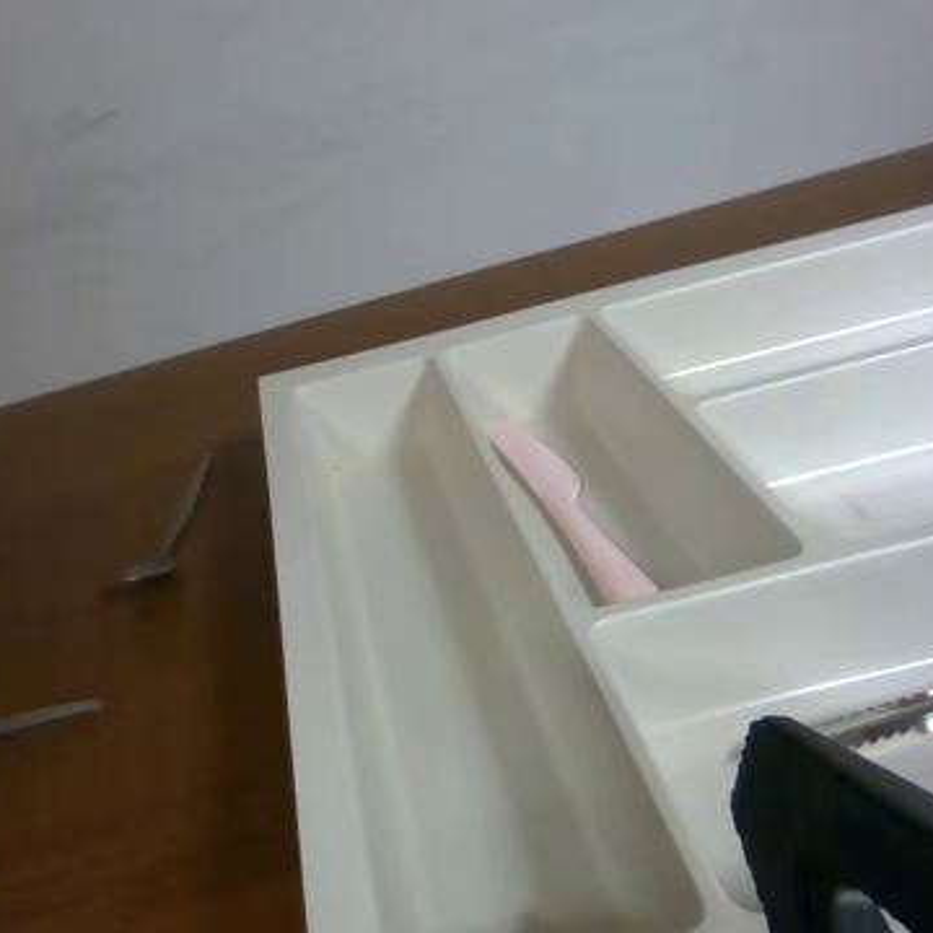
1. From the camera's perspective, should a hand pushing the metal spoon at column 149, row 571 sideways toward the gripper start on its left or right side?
left
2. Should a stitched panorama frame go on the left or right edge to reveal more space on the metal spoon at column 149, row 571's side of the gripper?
left
